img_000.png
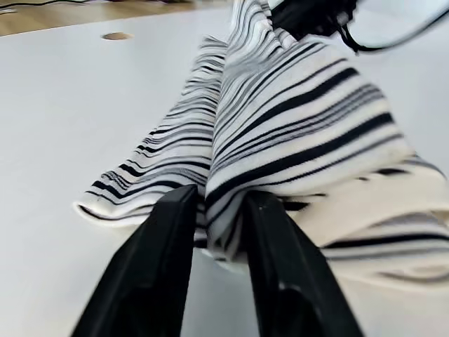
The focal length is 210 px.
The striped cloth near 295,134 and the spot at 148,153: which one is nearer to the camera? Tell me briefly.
Pretty sure it's the striped cloth near 295,134.
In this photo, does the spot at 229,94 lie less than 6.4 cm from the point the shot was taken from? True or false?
false
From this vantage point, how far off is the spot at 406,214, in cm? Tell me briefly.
Maybe 8.6 cm.
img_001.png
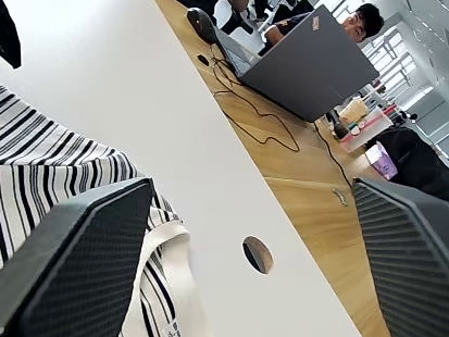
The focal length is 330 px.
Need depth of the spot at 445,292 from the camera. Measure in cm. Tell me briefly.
I'd estimate 5.6 cm.
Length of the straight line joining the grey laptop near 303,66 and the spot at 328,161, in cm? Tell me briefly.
It comes to 25.5 cm.
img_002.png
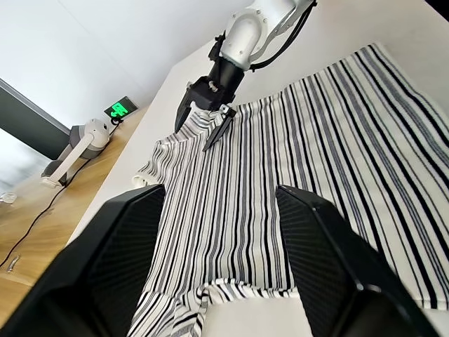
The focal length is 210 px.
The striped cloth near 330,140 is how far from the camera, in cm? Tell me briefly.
24.7 cm or so.
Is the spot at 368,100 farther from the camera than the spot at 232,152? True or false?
false
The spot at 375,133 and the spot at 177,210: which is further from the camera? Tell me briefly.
It would be the spot at 177,210.
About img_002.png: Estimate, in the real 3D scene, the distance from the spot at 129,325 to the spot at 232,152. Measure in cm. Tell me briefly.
Just about 28.1 cm.
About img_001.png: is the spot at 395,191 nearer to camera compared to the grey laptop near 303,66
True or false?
true
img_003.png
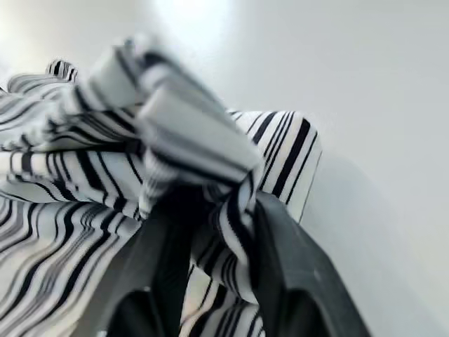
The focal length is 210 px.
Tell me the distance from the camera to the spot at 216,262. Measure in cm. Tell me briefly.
8.3 cm, roughly.
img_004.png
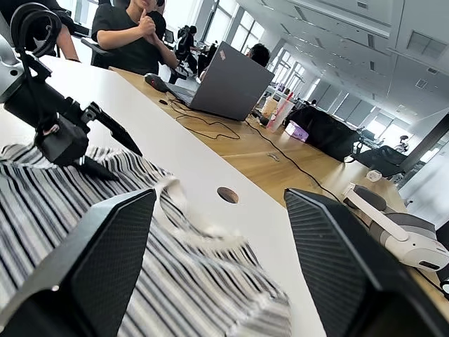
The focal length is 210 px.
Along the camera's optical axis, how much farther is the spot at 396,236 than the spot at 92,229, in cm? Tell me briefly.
My estimate is 42.9 cm.
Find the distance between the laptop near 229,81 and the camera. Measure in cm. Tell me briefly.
Somewhere near 77.3 cm.
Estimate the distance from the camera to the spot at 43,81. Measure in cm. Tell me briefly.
It's about 24.4 cm away.
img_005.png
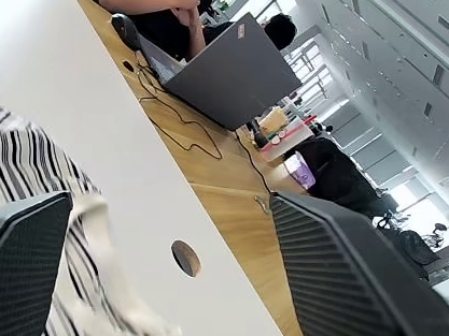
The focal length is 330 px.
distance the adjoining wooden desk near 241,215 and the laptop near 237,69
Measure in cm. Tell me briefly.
That's roughly 35.8 cm.
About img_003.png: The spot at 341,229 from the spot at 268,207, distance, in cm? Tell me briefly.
Around 4.9 cm, point to point.
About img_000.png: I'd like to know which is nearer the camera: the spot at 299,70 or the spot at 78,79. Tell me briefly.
The spot at 299,70 is closer.
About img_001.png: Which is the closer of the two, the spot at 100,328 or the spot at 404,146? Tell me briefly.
The spot at 100,328 is the nearer one.
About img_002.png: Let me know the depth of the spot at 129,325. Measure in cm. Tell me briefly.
Approximately 6.9 cm.
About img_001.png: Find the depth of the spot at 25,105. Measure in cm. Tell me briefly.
The camera is 30.4 cm from the spot at 25,105.
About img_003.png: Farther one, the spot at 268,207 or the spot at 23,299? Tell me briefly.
Probably the spot at 23,299.
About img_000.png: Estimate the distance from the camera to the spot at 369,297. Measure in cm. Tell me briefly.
Approximately 8.5 cm.
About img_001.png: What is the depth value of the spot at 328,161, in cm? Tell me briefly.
84.4 cm, roughly.
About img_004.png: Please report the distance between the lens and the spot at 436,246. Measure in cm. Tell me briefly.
Depth: 47.4 cm.
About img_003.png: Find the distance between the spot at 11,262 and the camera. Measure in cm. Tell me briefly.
I'd say 12.6 cm.
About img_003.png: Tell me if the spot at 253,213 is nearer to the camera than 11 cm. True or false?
true
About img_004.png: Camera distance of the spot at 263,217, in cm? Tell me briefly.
Roughly 40.7 cm from the viewpoint.
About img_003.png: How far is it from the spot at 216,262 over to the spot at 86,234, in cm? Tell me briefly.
8.6 cm or so.
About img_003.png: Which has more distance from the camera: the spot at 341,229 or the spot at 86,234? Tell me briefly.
The spot at 86,234 is further.
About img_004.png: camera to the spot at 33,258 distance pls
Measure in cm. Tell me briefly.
Somewhere near 18.7 cm.
